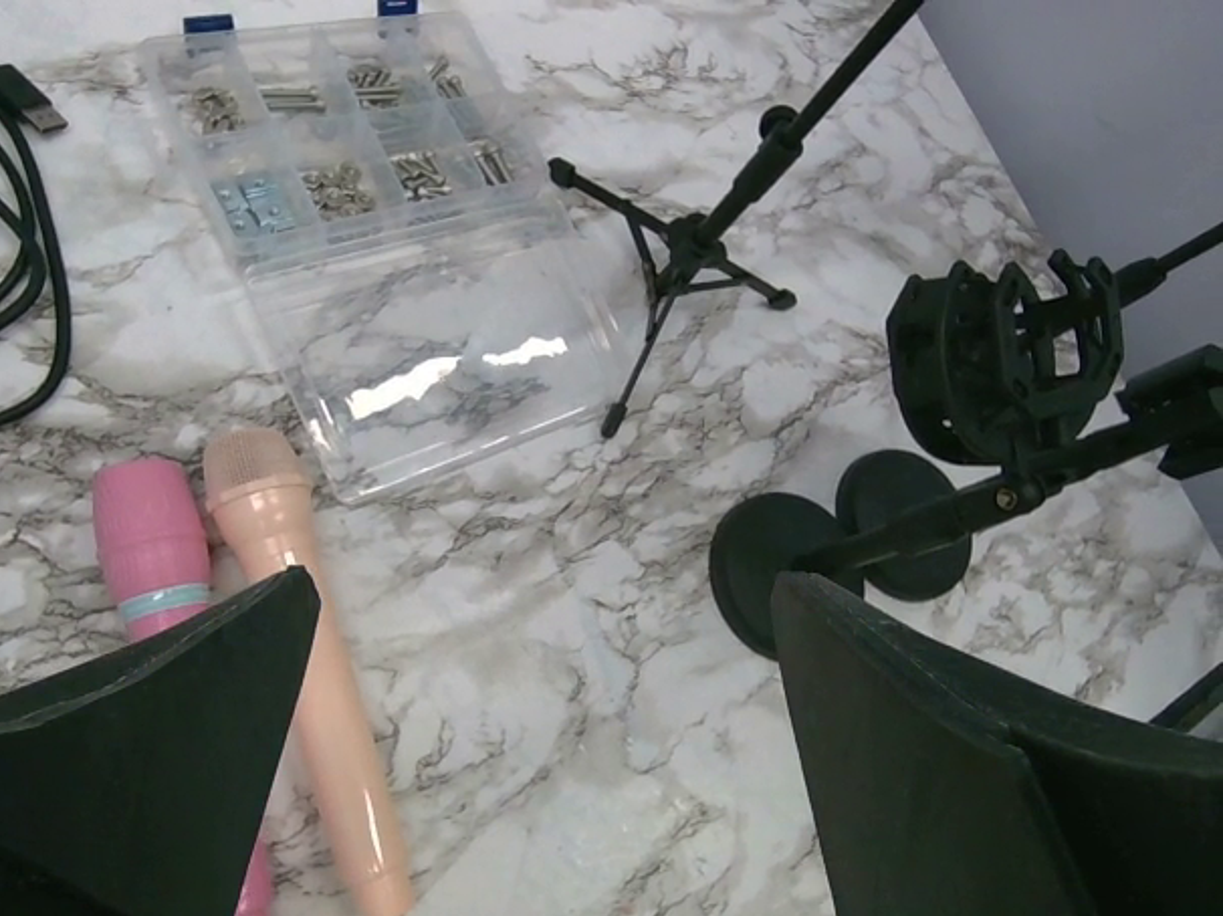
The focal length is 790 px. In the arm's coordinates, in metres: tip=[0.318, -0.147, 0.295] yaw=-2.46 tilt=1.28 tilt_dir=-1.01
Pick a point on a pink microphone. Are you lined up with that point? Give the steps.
Pink microphone: pixel (154, 553)
Going straight down, the gripper lands at: (365, 721)
Gap right in the image: about -0.098 m
Gap up in the image: about 0.065 m
Image right, in the arm's axes = (cos(yaw), sin(yaw)) = (cos(-2.46), sin(-2.46)) = (-0.777, -0.630)
Image up, in the arm's axes = (-sin(yaw), cos(yaw)) = (0.630, -0.777)
Move = gap right * image right + gap up * image up = -0.098 * (-0.777, -0.630) + 0.065 * (0.630, -0.777) = (0.117, 0.011) m
New position = tip + move = (0.318, -0.147) + (0.117, 0.011) = (0.435, -0.136) m
Length of the move = sqrt(0.117^2 + 0.011^2) = 0.118 m
Lined up (within 0.02 m)? 0.118 >= 0.02, so no
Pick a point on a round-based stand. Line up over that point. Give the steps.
Round-based stand: pixel (767, 529)
Going straight down, the gripper lands at: (365, 721)
Gap right in the image: about 0.236 m
Gap up in the image: about 0.127 m
Image right, in the arm's axes = (cos(yaw), sin(yaw)) = (cos(-2.46), sin(-2.46)) = (-0.777, -0.630)
Image up, in the arm's axes = (-sin(yaw), cos(yaw)) = (0.630, -0.777)
Move = gap right * image right + gap up * image up = 0.236 * (-0.777, -0.630) + 0.127 * (0.630, -0.777) = (-0.103, -0.247) m
New position = tip + move = (0.318, -0.147) + (-0.103, -0.247) = (0.215, -0.394) m
Length of the move = sqrt((-0.103)^2 + (-0.247)^2) = 0.268 m
Lined up before the move (within 0.02 m)? 0.268 >= 0.02, so no
